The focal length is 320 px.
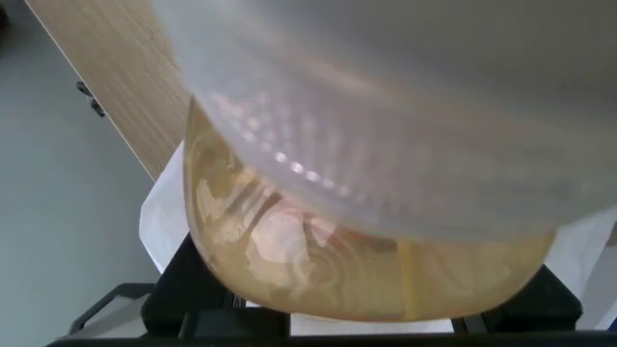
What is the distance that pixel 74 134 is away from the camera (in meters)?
1.114

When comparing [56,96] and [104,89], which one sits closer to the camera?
[104,89]

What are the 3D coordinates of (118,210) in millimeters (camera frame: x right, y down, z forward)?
(-610, 122, 1011)

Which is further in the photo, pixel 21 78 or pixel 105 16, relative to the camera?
pixel 21 78

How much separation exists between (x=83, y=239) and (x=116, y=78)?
0.900 m

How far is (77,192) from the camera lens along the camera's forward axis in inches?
40.80

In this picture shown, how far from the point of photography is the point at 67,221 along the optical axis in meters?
0.994

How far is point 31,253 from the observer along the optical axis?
0.948 meters

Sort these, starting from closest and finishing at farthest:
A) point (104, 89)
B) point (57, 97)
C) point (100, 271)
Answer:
point (104, 89)
point (100, 271)
point (57, 97)

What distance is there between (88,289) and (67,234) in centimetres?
19.3

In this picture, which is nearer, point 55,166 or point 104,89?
point 104,89

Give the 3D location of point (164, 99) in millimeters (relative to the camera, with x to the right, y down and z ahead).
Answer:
(-128, -66, 282)

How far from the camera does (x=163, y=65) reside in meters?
0.299

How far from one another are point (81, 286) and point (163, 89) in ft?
3.020

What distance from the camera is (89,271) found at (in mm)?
931

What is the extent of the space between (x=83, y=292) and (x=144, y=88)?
0.909 m

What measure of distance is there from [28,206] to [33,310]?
338 millimetres

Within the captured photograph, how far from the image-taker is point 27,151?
109.1 cm

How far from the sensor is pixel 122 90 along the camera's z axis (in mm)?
288

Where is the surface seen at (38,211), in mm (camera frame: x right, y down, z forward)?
(-867, 125, 1006)

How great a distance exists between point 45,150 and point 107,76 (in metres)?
1.082

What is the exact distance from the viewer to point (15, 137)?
111.0 centimetres

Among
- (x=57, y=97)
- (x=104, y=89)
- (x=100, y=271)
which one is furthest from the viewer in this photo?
(x=57, y=97)
